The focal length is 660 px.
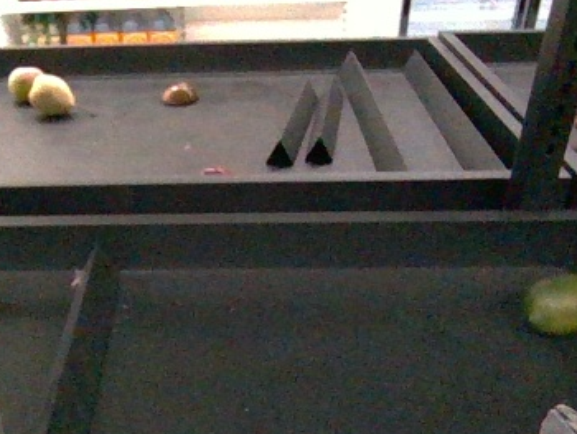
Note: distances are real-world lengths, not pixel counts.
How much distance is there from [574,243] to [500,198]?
0.404ft

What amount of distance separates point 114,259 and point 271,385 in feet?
0.963

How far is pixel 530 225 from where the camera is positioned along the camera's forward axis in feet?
2.851

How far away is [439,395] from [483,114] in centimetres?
70.1

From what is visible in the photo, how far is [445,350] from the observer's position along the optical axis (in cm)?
74.2

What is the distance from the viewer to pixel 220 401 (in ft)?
2.155

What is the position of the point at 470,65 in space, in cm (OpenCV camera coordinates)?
(37.0, -30.9, 143.0)

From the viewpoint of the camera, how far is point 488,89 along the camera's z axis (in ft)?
4.317

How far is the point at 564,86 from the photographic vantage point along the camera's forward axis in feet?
2.885

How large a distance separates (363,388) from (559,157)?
0.461 meters

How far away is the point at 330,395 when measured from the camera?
2.208ft

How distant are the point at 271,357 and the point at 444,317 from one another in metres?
0.218

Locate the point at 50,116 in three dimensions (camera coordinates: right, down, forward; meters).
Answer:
(-0.484, -0.205, 1.313)

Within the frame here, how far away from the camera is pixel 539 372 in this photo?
716 mm

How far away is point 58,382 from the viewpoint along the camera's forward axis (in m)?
0.577

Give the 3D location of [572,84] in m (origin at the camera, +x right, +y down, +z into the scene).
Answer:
(0.353, -0.163, 0.879)

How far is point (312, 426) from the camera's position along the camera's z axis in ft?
2.083
